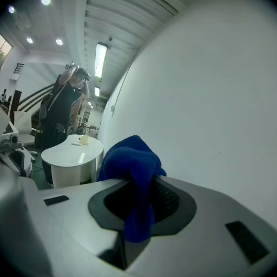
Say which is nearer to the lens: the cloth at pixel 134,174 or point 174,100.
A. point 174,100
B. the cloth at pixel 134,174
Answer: B.
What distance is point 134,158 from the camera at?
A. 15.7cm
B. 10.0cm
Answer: B.
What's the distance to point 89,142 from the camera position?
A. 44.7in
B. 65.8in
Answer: A.
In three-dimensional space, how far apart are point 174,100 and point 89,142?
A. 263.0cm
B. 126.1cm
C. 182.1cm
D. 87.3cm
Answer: B.
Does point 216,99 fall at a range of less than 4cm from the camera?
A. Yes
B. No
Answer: B.
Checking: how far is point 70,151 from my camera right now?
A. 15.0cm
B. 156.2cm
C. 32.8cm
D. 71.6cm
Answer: D.
